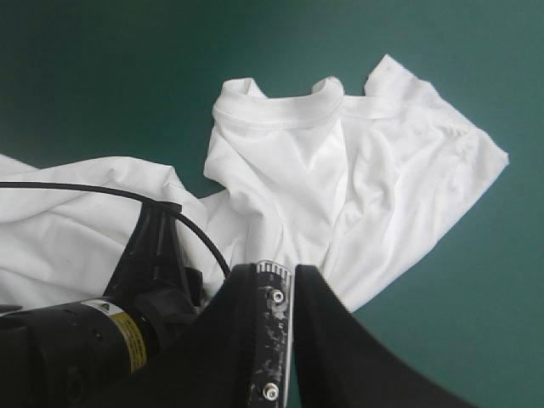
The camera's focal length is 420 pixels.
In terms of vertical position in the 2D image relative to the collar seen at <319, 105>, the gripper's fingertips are further down.
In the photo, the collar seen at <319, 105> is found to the right of the gripper.
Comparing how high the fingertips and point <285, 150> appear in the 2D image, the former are lower.
